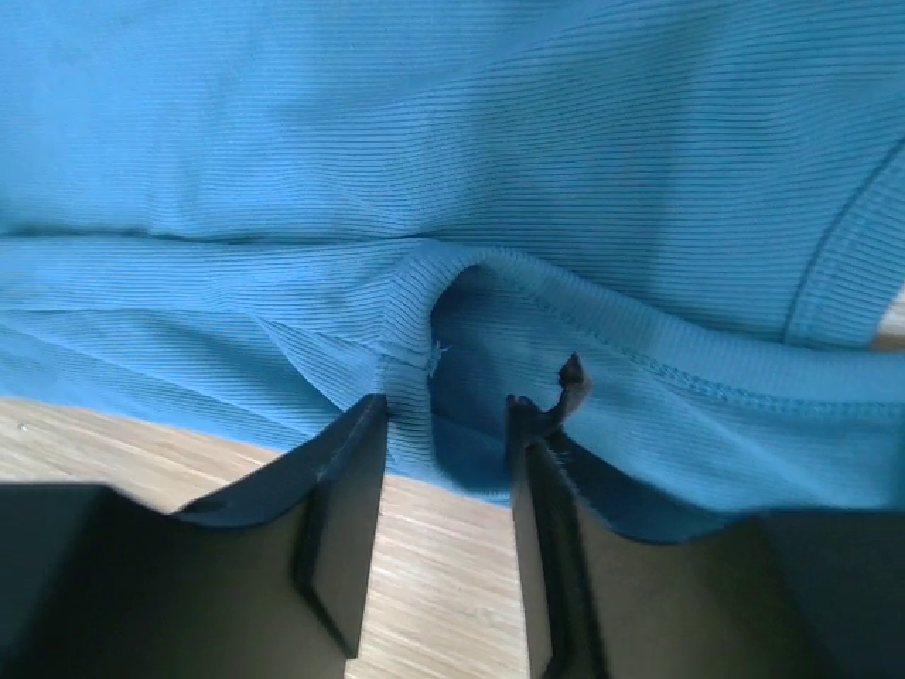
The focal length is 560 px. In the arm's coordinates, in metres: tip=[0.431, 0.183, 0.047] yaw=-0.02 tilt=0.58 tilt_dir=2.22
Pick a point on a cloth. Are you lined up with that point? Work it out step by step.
Cloth: pixel (280, 211)
Going straight down, the gripper lands at: (476, 366)
Gap right in the image ≈ -0.069 m
Gap up in the image ≈ 0.041 m
Image right, in the arm's axes = (cos(yaw), sin(yaw)) = (cos(-0.02), sin(-0.02)) = (1.000, -0.020)
Image up, in the arm's axes = (-sin(yaw), cos(yaw)) = (0.020, 1.000)
Move = gap right × image right + gap up × image up = -0.069 × (1.000, -0.020) + 0.041 × (0.020, 1.000) = (-0.068, 0.042) m
Goal = tip + move = (0.431, 0.183) + (-0.068, 0.042) = (0.363, 0.225) m
Length of the move = √((-0.068)² + 0.042²) = 0.080 m
Lined up (within 0.02 m)? 0.080 ≥ 0.02, so no
